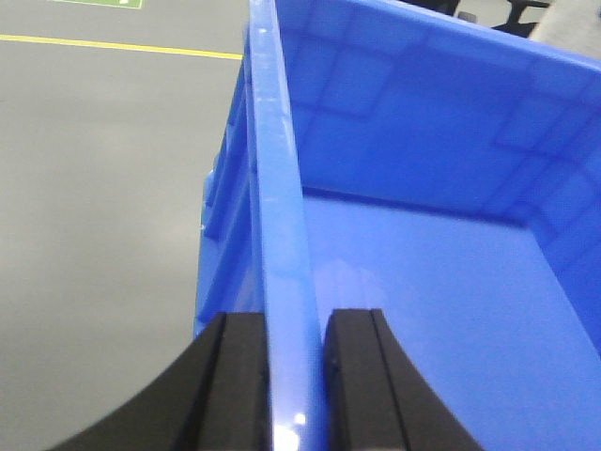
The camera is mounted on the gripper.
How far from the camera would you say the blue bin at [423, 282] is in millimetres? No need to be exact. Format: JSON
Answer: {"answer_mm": 366}
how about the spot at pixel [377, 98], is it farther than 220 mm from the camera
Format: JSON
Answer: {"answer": true}
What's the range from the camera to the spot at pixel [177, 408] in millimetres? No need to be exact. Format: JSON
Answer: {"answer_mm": 74}
